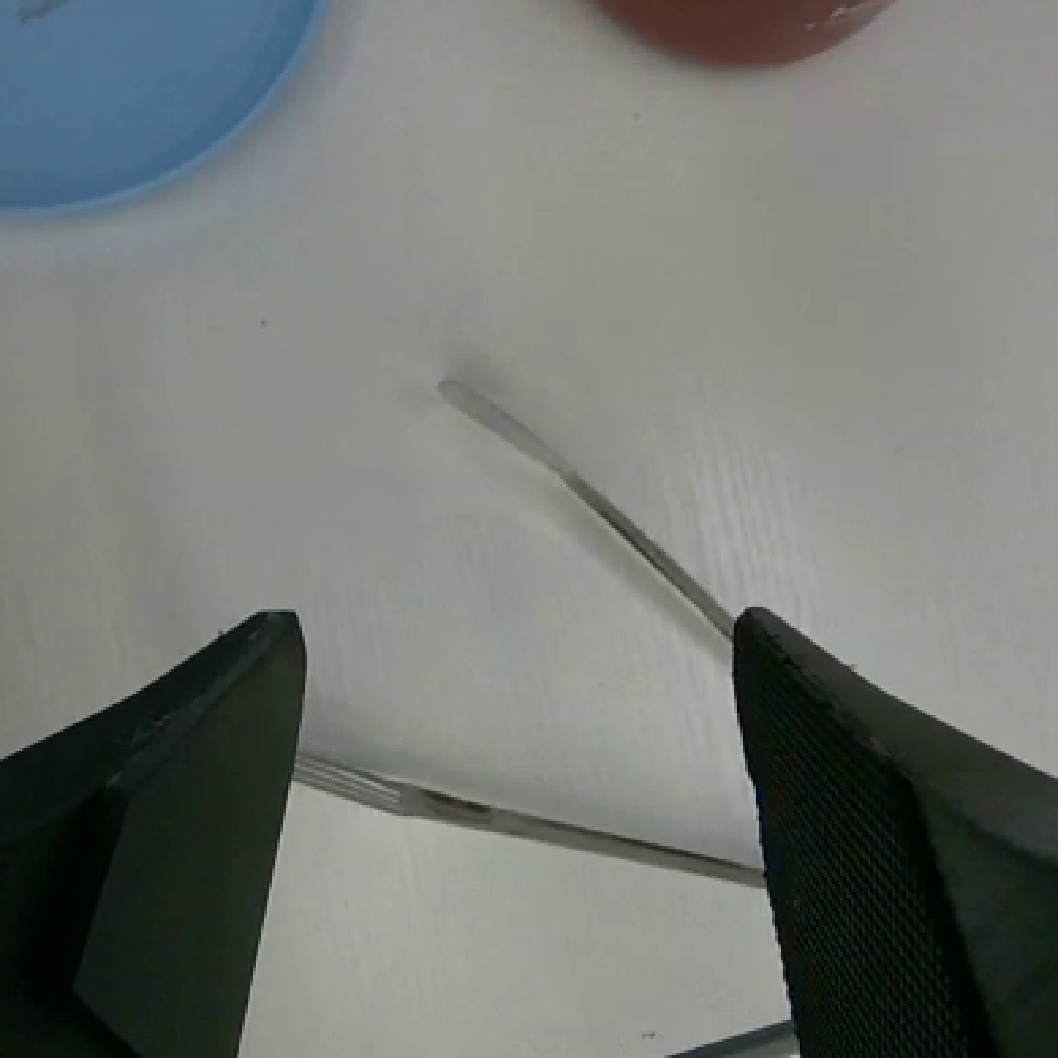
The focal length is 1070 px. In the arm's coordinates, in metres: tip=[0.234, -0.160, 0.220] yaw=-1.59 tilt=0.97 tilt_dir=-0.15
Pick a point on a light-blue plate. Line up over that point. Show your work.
Light-blue plate: pixel (33, 28)
Going straight down, the gripper lands at: (400, 611)
Offset right in the image ≈ -0.120 m
Offset up in the image ≈ 0.185 m
Image right, in the arm's axes = (cos(yaw), sin(yaw)) = (cos(-1.59), sin(-1.59)) = (-0.019, -1.000)
Image up, in the arm's axes = (-sin(yaw), cos(yaw)) = (1.000, -0.019)
Move = offset right × image right + offset up × image up = -0.120 × (-0.019, -1.000) + 0.185 × (1.000, -0.019) = (0.187, 0.116) m
New position = tip + move = (0.234, -0.160) + (0.187, 0.116) = (0.421, -0.044) m
Distance to move = √(0.187² + 0.116²) = 0.220 m
Lined up before moving (within 0.02 m)? 0.220 ≥ 0.02, so no
